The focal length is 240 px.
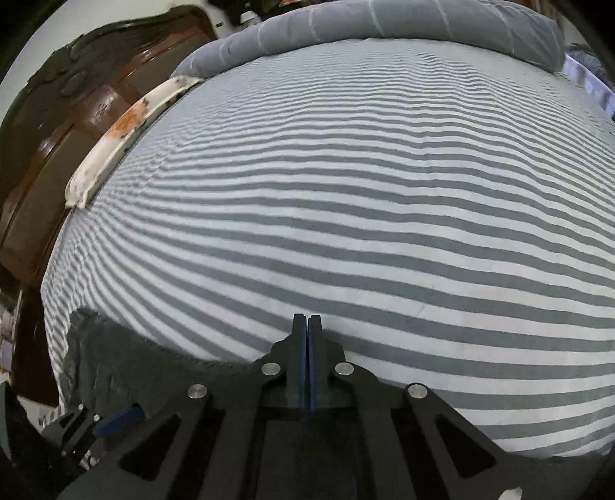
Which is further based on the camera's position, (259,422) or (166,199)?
(166,199)

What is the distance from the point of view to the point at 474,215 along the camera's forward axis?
0.127 m

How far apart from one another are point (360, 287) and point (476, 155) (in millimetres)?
156

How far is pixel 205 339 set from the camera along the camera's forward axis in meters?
0.150

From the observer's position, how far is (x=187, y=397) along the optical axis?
0.201 ft

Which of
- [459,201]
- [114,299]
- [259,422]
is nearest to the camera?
[259,422]

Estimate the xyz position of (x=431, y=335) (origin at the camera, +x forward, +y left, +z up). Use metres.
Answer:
(0.106, -0.066, -0.038)

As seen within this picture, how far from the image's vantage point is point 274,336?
0.135 meters

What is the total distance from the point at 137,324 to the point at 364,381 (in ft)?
0.692

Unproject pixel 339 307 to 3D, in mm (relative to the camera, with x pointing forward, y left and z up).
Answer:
(130, -19, -26)

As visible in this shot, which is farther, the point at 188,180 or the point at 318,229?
the point at 188,180

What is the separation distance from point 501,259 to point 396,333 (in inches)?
3.25

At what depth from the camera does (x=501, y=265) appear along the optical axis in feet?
0.351

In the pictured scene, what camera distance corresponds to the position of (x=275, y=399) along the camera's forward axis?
69 mm

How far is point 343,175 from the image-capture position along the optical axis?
0.579 ft

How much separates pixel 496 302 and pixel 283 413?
0.403ft

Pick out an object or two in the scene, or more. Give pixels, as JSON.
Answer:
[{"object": "wooden headboard", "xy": [58, 123]}, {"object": "jeans", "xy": [115, 365]}]

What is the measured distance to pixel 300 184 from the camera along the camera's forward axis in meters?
0.187
